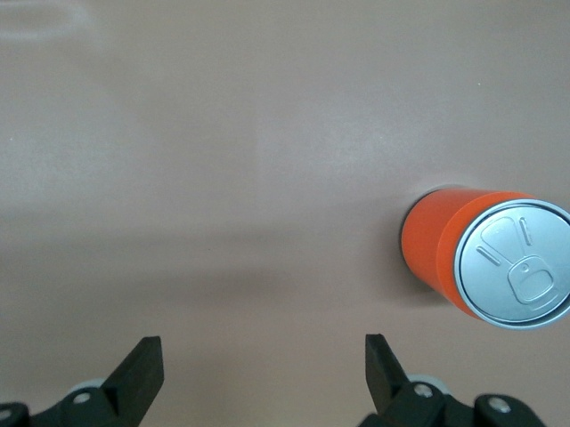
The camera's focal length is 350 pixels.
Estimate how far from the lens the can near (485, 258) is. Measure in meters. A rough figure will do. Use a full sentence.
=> Measured from the camera, the can near (485, 258) is 0.42 meters away.
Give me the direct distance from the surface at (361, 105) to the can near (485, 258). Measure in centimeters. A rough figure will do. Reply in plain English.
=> Straight-line distance, the surface at (361, 105) to the can near (485, 258): 33 centimeters.
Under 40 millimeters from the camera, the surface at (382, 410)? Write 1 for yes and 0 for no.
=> 0
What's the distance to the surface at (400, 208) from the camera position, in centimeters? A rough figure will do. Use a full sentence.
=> The distance from the camera to the surface at (400, 208) is 62 centimeters.
